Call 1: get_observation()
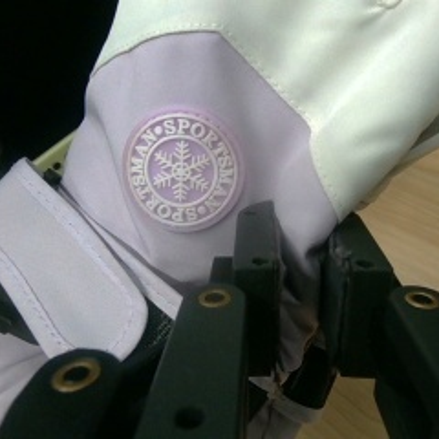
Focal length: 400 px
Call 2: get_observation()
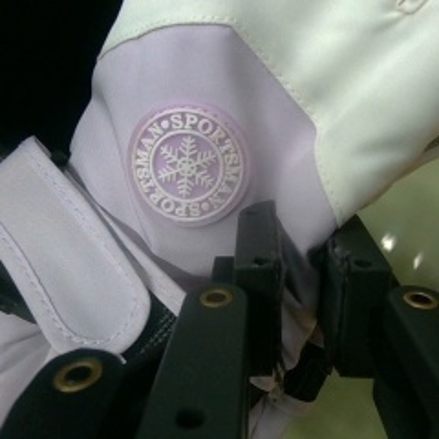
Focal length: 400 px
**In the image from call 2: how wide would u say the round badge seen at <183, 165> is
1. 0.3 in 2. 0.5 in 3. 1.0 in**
3. 1.0 in

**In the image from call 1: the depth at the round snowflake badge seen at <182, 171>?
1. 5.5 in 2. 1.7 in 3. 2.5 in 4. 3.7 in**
4. 3.7 in

